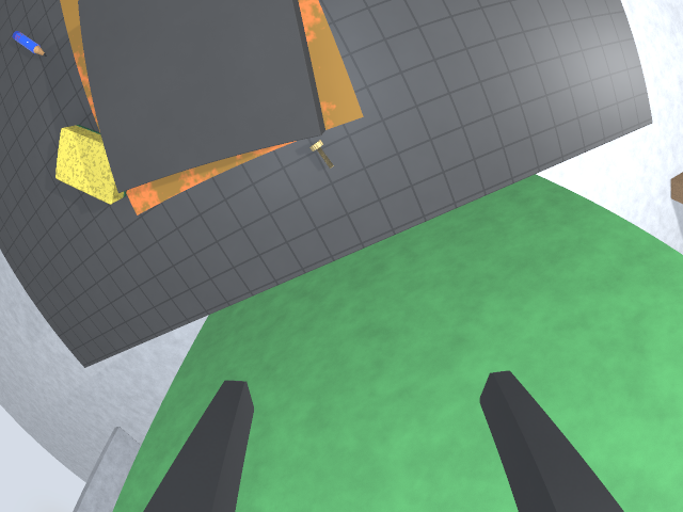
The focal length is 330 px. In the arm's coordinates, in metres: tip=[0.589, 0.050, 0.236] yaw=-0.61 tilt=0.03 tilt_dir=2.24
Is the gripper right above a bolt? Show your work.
Bolt: at (321, 153)
Where the gripper would land: (351, 176)
Offset right in the picture ≈ -0.033 m
Offset up in the picture ≈ 0.028 m
Picture right, in the arm's axes = (cos(yaw), sin(yaw)) = (cos(-0.61), sin(-0.61)) = (0.820, -0.573)
Picture up, in the arm's axes = (-sin(yaw), cos(yaw)) = (0.573, 0.820)
Move = offset right · picture right + offset up · picture up = -0.033 · (0.820, -0.573) + 0.028 · (0.573, 0.820) = (-0.011, 0.042) m
Target = tip + move = (0.589, 0.050) + (-0.011, 0.042) = (0.578, 0.092) m
Distance to move = √((-0.011)² + 0.042²) = 0.043 m
Lined up (within 0.02 m)? 0.043 ≥ 0.02, so no
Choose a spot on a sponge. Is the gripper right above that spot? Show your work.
Sponge: at (85, 163)
Where the gripper would land: (351, 176)
Offset right in the picture ≈ -0.331 m
Offset up in the picture ≈ 0.044 m
Picture right, in the arm's axes = (cos(yaw), sin(yaw)) = (cos(-0.61), sin(-0.61)) = (0.820, -0.573)
Picture up, in the arm's axes = (-sin(yaw), cos(yaw)) = (0.573, 0.820)
Move = offset right · picture right + offset up · picture up = -0.331 · (0.820, -0.573) + 0.044 · (0.573, 0.820) = (-0.246, 0.226) m
Target = tip + move = (0.589, 0.050) + (-0.246, 0.226) = (0.343, 0.276) m
Distance to move = √((-0.246)² + 0.226²) = 0.334 m
Lined up (within 0.02 m)? 0.334 ≥ 0.02, so no
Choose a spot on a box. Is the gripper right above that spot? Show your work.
Box: at (195, 81)
Where the gripper would land: (351, 176)
Offset right in the picture ≈ -0.144 m
Offset up in the picture ≈ 0.112 m
Picture right, in the arm's axes = (cos(yaw), sin(yaw)) = (cos(-0.61), sin(-0.61)) = (0.820, -0.573)
Picture up, in the arm's axes = (-sin(yaw), cos(yaw)) = (0.573, 0.820)
Move = offset right · picture right + offset up · picture up = -0.144 · (0.820, -0.573) + 0.112 · (0.573, 0.820) = (-0.054, 0.174) m
Target = tip + move = (0.589, 0.050) + (-0.054, 0.174) = (0.535, 0.224) m
Distance to move = √((-0.054)² + 0.174²) = 0.182 m
Lined up (within 0.02 m)? 0.182 ≥ 0.02, so no
